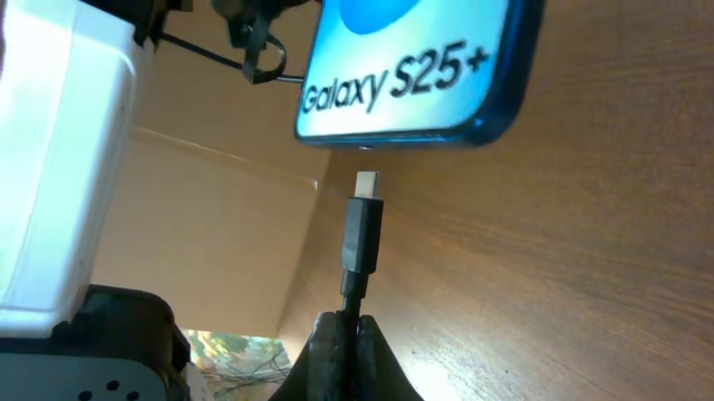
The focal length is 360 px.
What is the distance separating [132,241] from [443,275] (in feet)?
2.119

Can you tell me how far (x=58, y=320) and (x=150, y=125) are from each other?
0.609 m

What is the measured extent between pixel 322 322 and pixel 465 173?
40.3 centimetres

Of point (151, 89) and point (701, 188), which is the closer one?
point (701, 188)

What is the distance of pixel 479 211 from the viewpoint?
16.46 inches

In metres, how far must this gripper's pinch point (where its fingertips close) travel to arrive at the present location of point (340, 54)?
0.075

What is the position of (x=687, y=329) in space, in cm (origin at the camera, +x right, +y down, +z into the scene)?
(21.7, 8.5, 23.3)

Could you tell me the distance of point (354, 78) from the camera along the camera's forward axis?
0.300 ft

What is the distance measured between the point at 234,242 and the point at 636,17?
0.776 meters

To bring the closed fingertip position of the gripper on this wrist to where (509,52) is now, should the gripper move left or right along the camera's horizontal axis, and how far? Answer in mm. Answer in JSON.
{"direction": "right", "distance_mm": 26}

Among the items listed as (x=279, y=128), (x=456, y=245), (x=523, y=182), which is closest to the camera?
(x=523, y=182)

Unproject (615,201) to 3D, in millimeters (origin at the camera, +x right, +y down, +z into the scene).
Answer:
(213, 1, 292)

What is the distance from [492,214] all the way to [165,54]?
686 mm

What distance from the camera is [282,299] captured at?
896 millimetres

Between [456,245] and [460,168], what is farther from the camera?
[460,168]

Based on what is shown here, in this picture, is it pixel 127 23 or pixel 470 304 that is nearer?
pixel 127 23

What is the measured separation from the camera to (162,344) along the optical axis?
0.260 m

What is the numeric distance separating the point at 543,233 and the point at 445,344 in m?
0.167

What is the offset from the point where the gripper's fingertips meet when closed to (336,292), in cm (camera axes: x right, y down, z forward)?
(-3.2, 13.8, 57.6)

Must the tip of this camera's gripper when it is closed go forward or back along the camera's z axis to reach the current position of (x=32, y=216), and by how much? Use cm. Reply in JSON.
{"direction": "forward", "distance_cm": 9.3}

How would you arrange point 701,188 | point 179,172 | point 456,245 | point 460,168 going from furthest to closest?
point 179,172 > point 460,168 > point 456,245 > point 701,188

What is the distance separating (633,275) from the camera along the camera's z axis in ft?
0.877

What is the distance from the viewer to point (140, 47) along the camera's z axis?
0.202 m

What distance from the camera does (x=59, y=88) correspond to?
181 mm

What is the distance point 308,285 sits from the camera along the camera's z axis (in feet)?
2.589

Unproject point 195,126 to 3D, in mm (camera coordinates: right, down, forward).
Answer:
(-332, -153, 758)

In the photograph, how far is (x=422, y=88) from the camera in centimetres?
7.2
